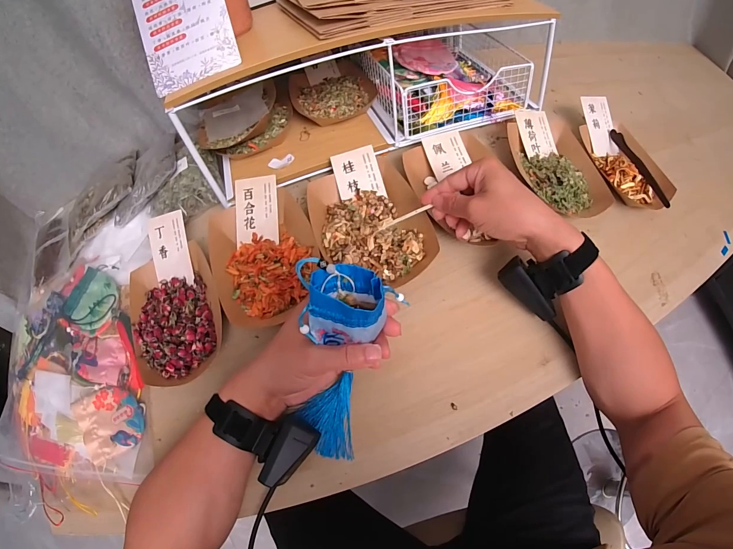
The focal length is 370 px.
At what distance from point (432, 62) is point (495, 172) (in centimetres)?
27.5

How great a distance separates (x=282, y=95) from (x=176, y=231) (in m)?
0.29

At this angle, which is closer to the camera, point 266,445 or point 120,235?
point 266,445

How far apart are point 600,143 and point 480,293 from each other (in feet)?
1.08

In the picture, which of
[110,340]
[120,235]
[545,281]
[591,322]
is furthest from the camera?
[120,235]

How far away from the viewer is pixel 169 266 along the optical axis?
407 millimetres

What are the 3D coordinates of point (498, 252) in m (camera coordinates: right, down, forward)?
(0.151, -0.025, 0.397)

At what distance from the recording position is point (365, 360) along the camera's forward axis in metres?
0.29

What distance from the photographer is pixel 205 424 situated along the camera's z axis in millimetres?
279

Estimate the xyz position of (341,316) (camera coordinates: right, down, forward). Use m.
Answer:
(-0.019, 0.031, 0.273)

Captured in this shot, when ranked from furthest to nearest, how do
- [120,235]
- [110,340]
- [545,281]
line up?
[120,235] → [110,340] → [545,281]

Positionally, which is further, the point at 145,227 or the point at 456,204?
the point at 145,227

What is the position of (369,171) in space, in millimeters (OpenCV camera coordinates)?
(3, -127, 436)

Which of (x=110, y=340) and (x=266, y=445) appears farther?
(x=110, y=340)

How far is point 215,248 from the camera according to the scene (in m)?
0.41

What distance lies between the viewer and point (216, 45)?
303 mm

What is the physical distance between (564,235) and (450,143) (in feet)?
0.74

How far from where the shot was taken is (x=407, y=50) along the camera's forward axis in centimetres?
48.2

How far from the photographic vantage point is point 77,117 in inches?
15.90

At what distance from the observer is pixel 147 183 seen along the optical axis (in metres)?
0.44

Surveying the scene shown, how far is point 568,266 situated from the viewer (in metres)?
0.28

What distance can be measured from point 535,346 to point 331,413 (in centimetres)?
21.7

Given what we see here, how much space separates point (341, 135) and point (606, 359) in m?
0.43
